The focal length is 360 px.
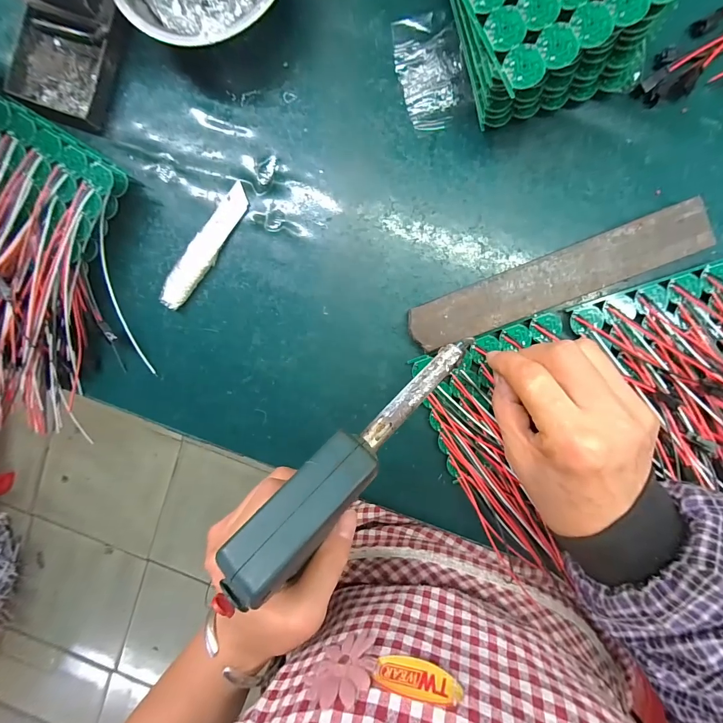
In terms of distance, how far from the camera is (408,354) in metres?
0.270

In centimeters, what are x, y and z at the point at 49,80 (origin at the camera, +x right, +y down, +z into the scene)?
(-23.6, -21.2, 27.2)

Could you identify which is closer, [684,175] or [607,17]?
[607,17]

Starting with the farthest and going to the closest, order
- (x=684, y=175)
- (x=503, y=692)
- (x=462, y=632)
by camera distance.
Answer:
1. (x=684, y=175)
2. (x=462, y=632)
3. (x=503, y=692)

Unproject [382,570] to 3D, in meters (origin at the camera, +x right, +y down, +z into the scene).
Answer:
(0.018, 0.177, 0.304)

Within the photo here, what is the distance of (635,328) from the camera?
9.73 inches

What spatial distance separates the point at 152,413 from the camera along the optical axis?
11.59 inches

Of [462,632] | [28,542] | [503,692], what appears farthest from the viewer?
[28,542]

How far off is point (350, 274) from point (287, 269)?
48 millimetres

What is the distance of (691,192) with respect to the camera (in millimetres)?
247

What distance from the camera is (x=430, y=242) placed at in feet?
0.857

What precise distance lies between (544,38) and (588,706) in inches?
13.32

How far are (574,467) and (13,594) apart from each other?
5.703ft

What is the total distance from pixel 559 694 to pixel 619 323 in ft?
0.717

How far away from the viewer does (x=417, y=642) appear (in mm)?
197

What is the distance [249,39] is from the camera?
260mm

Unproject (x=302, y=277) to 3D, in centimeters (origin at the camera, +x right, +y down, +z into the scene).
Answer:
(-4.5, -6.4, 27.2)

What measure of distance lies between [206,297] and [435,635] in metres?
0.273

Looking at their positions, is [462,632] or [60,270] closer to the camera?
[462,632]

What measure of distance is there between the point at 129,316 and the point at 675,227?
0.392m

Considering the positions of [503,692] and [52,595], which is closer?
[503,692]

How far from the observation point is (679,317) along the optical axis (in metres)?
0.245

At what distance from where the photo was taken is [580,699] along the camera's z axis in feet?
0.585
